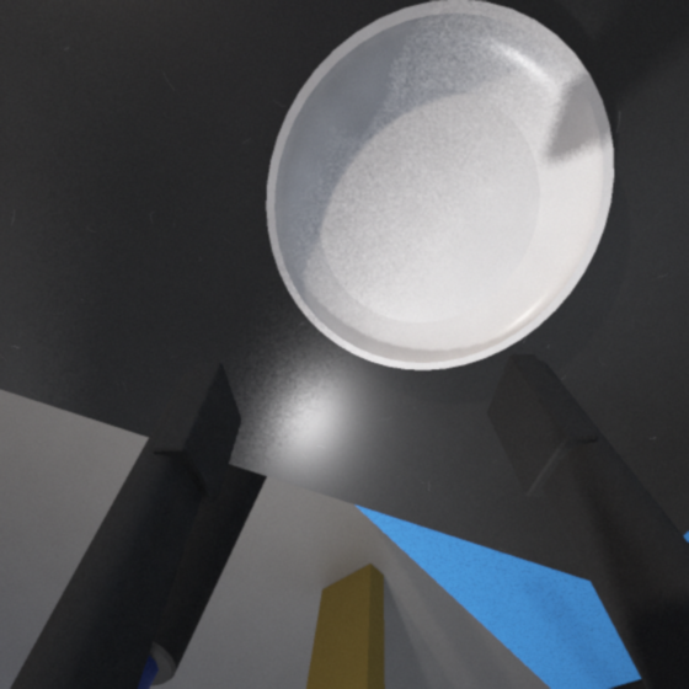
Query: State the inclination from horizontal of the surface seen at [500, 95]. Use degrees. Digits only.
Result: 21
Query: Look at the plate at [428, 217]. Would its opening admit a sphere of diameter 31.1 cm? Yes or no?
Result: No
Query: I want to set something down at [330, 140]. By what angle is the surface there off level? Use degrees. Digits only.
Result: 22
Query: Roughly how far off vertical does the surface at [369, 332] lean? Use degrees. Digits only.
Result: 61
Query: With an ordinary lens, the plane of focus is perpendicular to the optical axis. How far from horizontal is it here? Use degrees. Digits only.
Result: 20
